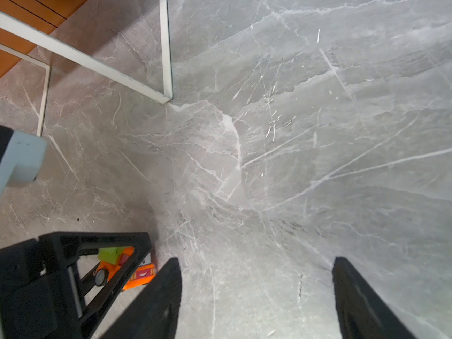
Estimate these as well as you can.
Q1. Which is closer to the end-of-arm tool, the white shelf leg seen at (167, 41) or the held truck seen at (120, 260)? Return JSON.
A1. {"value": "held truck"}

